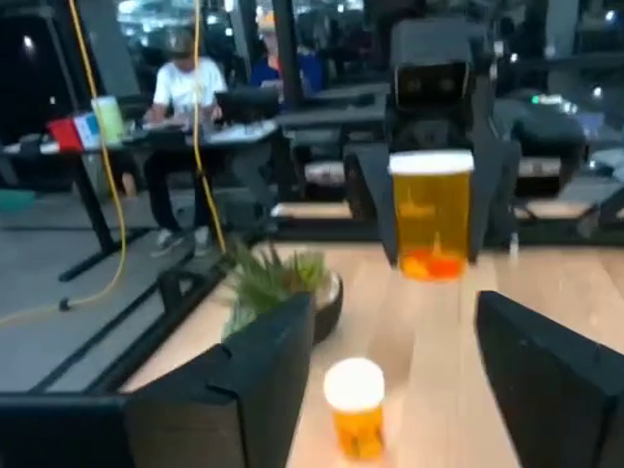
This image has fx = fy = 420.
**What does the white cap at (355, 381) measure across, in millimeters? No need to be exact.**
~45 millimeters

